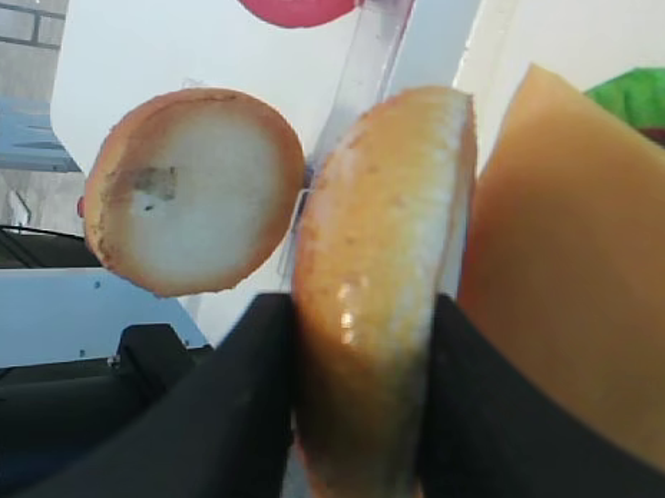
Give the pixel coordinates of the cheese.
[622, 319]
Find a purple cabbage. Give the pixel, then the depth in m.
I don't see a purple cabbage.
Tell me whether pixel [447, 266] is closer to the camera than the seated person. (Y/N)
This image doesn't seem to have a seated person in it.
